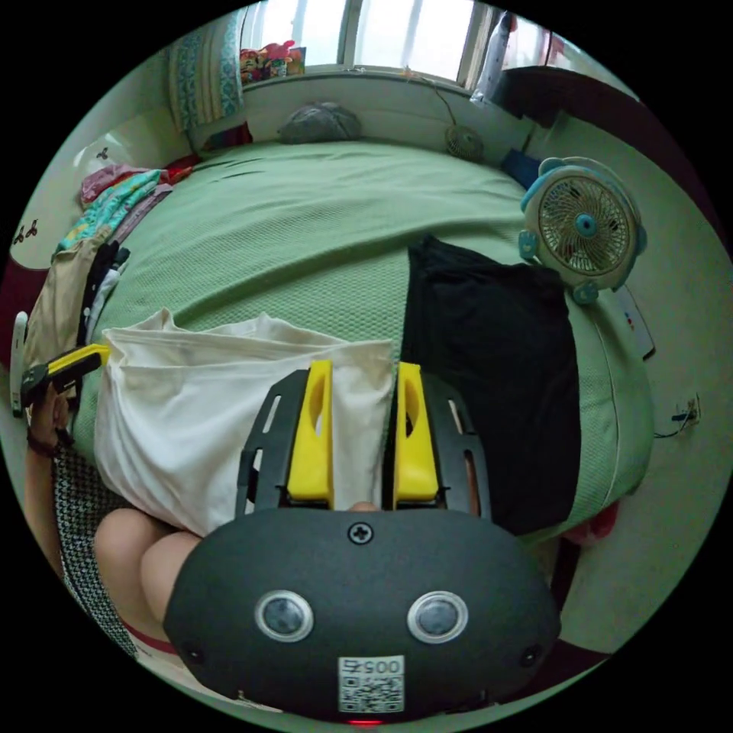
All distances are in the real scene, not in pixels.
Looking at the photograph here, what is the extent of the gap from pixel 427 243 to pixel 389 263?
0.08 meters

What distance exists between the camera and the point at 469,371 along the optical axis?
0.795ft

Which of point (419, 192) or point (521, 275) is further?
point (419, 192)

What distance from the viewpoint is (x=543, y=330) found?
0.914 feet

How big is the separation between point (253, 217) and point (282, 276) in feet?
0.80

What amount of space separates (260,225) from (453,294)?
397mm

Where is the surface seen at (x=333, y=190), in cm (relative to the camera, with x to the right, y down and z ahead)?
(-8.0, -45.9, 42.9)

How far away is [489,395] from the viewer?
0.768 ft

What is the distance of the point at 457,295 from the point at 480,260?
0.350 feet

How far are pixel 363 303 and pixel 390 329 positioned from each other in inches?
2.11

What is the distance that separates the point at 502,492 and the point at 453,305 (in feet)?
0.81

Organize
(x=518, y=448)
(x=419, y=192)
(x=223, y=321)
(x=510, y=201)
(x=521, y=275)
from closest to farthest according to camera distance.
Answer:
(x=518, y=448) → (x=223, y=321) → (x=521, y=275) → (x=419, y=192) → (x=510, y=201)

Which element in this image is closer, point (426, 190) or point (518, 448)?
point (518, 448)

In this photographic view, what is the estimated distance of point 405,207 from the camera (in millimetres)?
401

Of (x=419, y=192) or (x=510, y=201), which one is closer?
(x=419, y=192)

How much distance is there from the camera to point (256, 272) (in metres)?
0.28

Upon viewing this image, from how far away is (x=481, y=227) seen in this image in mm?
376

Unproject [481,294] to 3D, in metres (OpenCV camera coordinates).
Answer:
(0.177, -0.115, 0.285)

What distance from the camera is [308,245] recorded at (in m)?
0.33

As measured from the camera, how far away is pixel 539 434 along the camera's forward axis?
22.6 cm

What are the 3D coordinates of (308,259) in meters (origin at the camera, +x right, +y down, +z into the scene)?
(-0.085, -0.168, 0.291)

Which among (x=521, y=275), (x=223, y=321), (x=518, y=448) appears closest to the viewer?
(x=518, y=448)

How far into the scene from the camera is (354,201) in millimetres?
396
